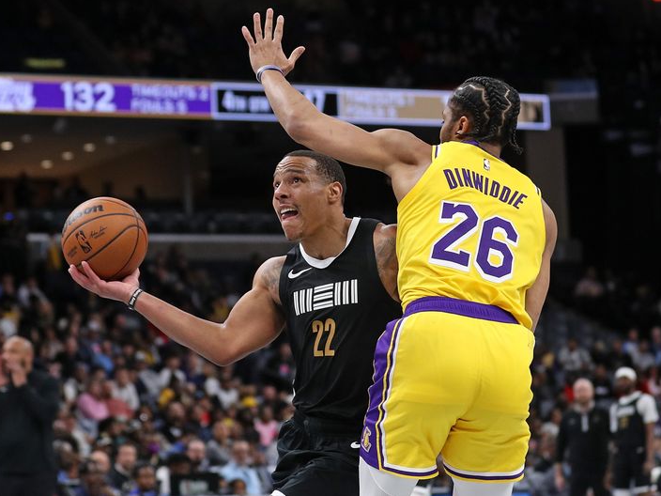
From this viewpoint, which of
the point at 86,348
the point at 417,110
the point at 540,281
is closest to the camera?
the point at 540,281

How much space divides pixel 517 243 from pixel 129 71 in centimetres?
1829

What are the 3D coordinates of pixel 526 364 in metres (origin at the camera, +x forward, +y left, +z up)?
(3.91, -0.66, -0.39)

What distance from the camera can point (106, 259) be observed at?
454 cm

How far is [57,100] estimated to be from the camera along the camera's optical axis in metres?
17.6

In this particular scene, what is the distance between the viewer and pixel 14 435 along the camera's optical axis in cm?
812

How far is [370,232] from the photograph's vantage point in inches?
185

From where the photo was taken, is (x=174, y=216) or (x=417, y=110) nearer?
(x=417, y=110)

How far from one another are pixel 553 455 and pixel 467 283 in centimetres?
1025

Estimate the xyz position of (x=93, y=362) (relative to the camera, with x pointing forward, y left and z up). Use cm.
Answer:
(1525, 310, -149)

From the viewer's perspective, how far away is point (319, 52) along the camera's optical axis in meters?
23.3

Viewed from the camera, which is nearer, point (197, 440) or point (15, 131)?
point (197, 440)

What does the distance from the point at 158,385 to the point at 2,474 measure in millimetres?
7270

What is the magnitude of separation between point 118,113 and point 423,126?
5739 millimetres

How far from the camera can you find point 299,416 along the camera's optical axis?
184 inches

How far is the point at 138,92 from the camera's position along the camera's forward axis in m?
18.3

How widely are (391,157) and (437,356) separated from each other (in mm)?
715

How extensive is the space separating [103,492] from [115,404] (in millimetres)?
4099

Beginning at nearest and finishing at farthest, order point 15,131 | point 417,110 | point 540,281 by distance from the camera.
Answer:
point 540,281 → point 417,110 → point 15,131

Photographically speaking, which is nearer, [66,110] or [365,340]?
[365,340]

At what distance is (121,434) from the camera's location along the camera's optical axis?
12623mm

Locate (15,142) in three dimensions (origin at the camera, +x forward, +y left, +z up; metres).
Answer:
(24.61, 6.66, 2.23)

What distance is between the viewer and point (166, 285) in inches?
740
